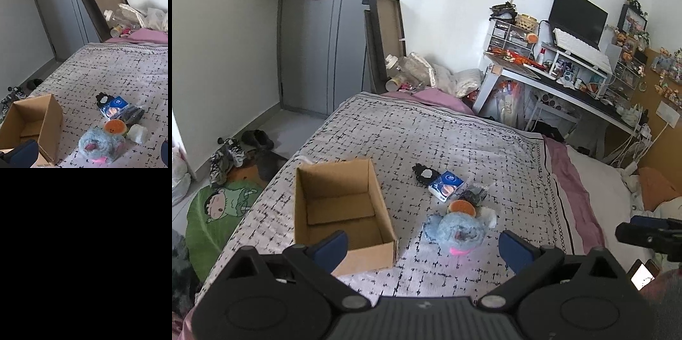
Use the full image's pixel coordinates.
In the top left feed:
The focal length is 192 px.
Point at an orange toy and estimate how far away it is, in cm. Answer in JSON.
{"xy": [115, 127], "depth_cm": 47.2}
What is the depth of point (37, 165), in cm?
46.5
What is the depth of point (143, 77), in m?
0.669
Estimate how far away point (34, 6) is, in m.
1.694
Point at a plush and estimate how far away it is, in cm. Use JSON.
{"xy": [101, 146], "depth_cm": 40.0}
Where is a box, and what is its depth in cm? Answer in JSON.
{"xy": [32, 126], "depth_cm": 60.6}
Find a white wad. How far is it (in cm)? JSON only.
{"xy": [138, 133], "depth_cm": 44.2}
